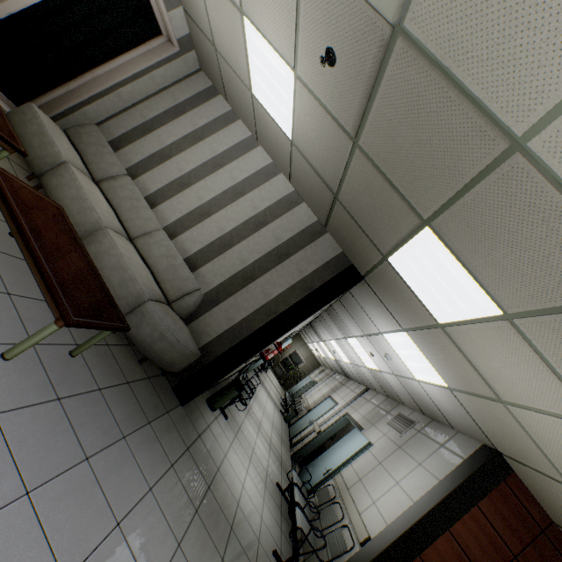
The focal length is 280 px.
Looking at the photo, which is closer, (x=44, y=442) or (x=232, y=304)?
(x=44, y=442)

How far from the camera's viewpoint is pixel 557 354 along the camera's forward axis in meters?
2.09

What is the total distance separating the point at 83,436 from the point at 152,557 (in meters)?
1.01

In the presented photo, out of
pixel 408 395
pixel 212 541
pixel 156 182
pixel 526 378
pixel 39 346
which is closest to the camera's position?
pixel 39 346

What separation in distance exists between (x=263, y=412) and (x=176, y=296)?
20.7 ft

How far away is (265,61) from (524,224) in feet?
10.2

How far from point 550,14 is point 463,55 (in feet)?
1.27

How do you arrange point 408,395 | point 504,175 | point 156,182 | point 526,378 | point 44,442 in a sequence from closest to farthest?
point 504,175
point 44,442
point 526,378
point 156,182
point 408,395

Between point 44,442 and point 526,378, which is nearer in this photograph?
point 44,442

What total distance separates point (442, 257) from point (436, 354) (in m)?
1.81

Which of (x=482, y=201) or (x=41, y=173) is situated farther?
(x=41, y=173)

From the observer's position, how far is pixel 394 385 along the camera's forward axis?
650 centimetres

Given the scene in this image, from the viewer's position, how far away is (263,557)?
11.5ft

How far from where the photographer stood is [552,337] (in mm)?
2033

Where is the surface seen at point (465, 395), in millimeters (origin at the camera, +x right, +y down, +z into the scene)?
(2457, 1523, 3734)

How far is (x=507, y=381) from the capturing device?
9.12 feet

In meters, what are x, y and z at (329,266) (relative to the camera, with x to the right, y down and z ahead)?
(0.78, -0.23, 4.48)

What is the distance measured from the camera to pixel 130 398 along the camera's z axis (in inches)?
118

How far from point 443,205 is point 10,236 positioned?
406 cm

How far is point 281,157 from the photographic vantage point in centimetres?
446

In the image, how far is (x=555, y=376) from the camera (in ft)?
7.29

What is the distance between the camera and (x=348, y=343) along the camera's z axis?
27.2 ft

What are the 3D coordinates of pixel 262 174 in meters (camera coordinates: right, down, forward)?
(-0.33, -1.84, 4.86)
